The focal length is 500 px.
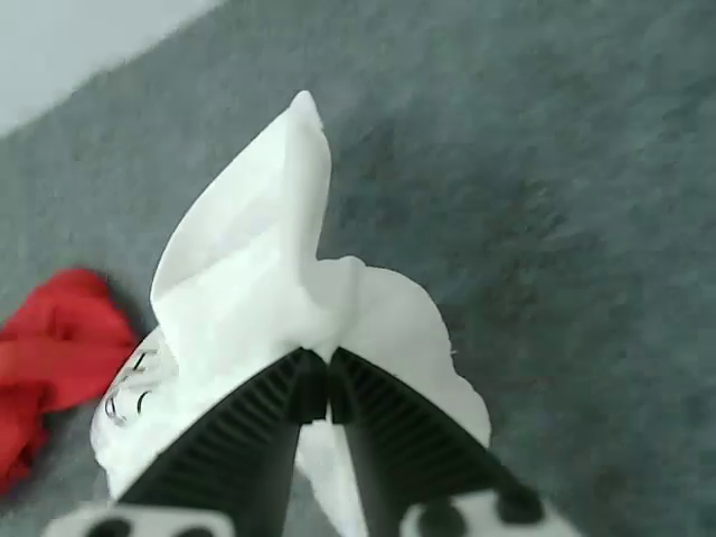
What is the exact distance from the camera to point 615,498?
27.0 centimetres

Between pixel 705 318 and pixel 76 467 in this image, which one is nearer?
pixel 705 318

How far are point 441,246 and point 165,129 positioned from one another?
9.39 inches

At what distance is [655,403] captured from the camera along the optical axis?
10.89 inches

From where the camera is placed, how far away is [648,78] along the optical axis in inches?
12.53

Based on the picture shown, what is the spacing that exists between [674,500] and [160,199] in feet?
1.25

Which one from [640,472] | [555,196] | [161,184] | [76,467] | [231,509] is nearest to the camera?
[231,509]

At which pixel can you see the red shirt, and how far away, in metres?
(57,346), 0.323 metres

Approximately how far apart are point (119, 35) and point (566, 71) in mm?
342

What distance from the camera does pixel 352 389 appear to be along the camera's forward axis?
0.11 metres

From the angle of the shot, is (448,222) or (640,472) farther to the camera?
(448,222)

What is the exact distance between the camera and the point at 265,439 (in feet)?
0.32

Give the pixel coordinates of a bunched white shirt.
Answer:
(281,257)

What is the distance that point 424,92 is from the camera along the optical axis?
1.160 feet

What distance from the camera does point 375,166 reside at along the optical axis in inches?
13.78

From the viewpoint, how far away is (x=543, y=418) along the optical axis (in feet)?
0.94

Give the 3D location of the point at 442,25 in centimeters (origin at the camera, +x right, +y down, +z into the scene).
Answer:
(6.1, -17.4, 36.1)

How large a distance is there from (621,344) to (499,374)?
6.9 centimetres

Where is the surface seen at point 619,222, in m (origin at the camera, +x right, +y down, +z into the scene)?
(0.157, -0.029, 0.303)
